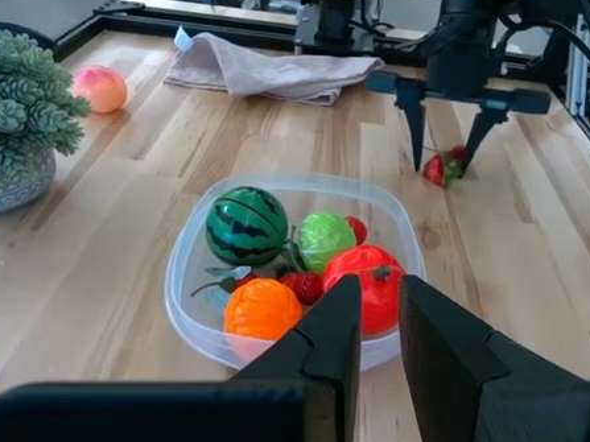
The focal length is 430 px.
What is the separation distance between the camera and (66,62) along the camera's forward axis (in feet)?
2.10

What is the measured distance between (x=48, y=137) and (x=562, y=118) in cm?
63.8

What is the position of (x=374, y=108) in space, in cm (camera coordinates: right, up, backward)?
(11.0, 15.4, -58.0)

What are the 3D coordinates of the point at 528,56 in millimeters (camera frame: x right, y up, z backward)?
(407, 288, -698)

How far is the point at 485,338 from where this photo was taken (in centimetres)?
6.8

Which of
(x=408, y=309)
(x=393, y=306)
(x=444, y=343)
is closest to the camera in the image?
(x=444, y=343)

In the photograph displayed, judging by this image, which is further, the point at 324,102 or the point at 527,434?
the point at 324,102

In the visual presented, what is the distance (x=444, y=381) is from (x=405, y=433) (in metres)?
0.21

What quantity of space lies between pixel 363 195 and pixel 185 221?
0.17 metres

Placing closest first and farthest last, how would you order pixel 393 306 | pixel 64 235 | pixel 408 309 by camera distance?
pixel 408 309 < pixel 393 306 < pixel 64 235

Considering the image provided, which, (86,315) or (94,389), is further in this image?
(86,315)

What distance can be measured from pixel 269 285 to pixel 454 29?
29.2 cm

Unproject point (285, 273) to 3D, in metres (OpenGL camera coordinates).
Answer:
(-0.006, -0.040, -0.323)

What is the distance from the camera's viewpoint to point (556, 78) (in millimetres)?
665

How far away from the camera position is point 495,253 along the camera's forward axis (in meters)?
0.37

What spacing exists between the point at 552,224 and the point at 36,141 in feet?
1.53

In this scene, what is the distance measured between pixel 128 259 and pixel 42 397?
0.34m

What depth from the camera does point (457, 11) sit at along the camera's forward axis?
38.1cm

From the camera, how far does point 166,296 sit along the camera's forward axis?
31.1 centimetres

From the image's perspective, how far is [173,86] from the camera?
1.967ft

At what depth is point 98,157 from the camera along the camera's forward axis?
468mm

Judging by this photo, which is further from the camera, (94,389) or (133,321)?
(133,321)

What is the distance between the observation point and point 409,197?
0.43 meters
